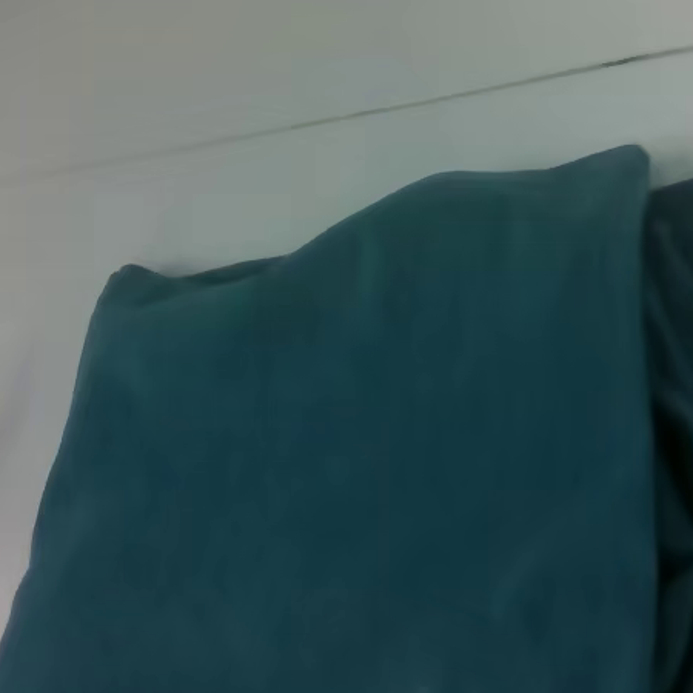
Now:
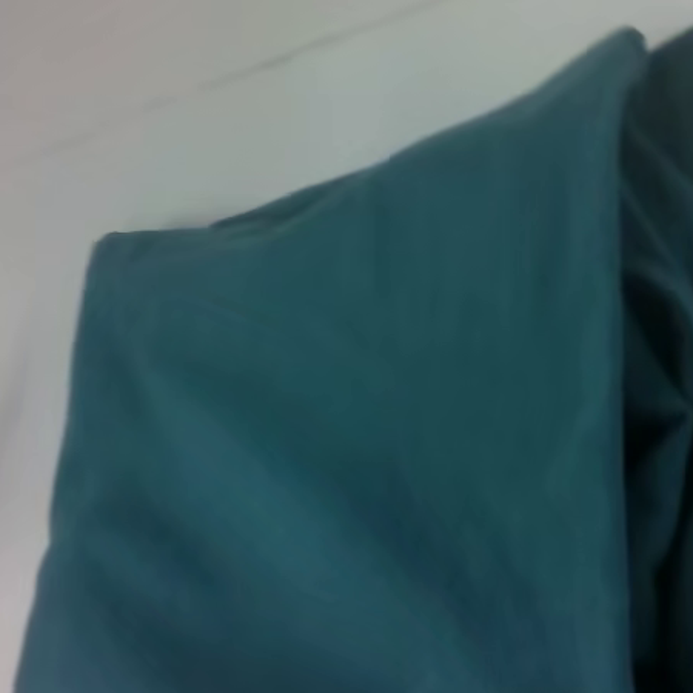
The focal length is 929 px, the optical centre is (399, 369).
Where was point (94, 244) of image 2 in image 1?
[111, 275]
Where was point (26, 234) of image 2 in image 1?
[35, 251]
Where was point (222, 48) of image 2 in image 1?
[264, 94]
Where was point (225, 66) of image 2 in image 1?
[266, 113]
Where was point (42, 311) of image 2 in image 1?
[43, 334]
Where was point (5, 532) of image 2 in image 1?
out of view
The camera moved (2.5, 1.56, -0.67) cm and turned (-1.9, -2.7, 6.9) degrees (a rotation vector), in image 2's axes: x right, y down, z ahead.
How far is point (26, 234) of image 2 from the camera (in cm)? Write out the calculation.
Match in image 1: (35, 251)
Lens distortion: small
Corrected for the turn = (35, 251) rotated by (1.9, 2.7, -6.9) degrees = (70, 263)
Parallax in x = 70 - 26 = 44 px
Pixels from centre = 70 - 399 = -329 px
Depth = (focal length * move right - pixels from centre * move ahead) / parallax = (929 * 2.5 - (-329) * (-0.67)) / 44 = (2322.5 - 220.43) / 44 = 2102.07 / 44 = 47.8 cm
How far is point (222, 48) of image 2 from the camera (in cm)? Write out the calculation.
Match in image 1: (264, 94)
Lens distortion: small
Corrected for the turn = (264, 94) rotated by (1.9, 2.7, -6.9) degrees = (273, 78)
Parallax in x = 273 - 222 = 51 px
Pixels from centre = 273 - 399 = -126 px
Depth = (focal length * move right - pixels from centre * move ahead) / parallax = (929 * 2.5 - (-126) * (-0.67)) / 51 = (2322.5 - 84.42) / 51 = 2238.08 / 51 = 43.9 cm
